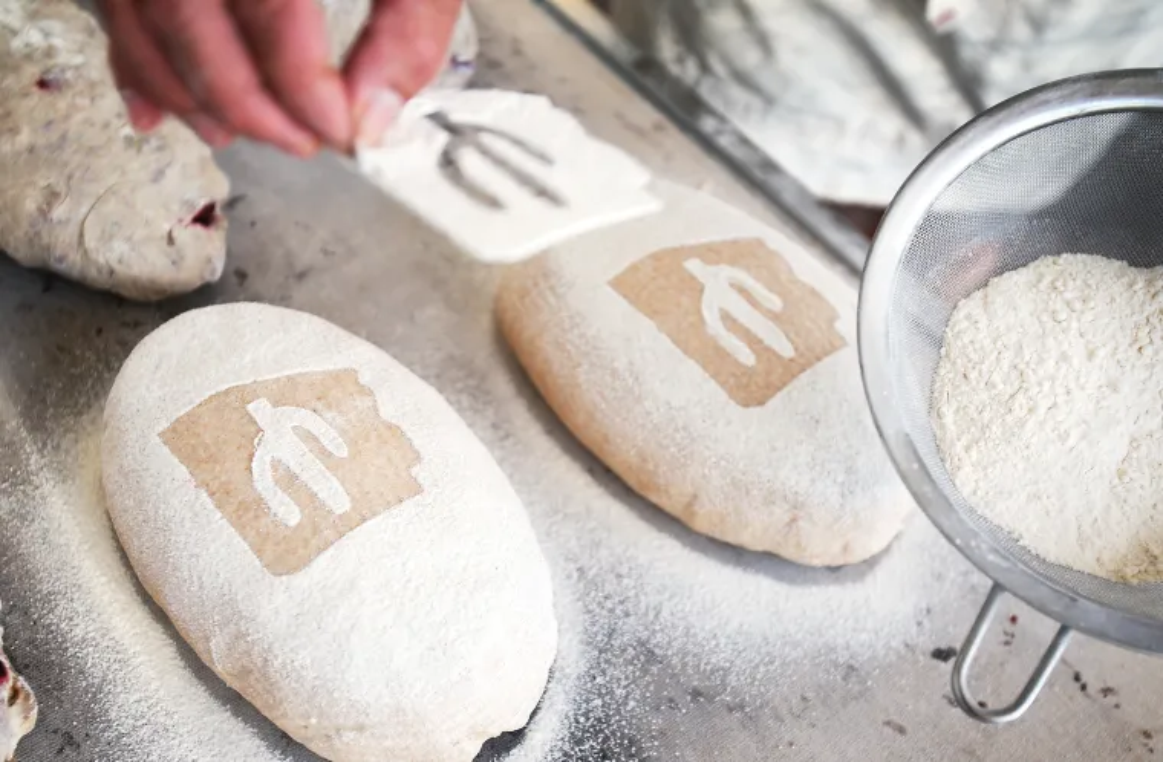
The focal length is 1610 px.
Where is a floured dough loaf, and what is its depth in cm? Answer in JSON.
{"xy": [712, 378], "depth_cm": 73.2}
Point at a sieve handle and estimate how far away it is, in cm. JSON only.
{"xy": [1029, 686], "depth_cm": 62.8}
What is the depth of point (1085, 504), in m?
0.658
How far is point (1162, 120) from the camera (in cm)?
67.2
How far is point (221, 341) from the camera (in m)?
0.693
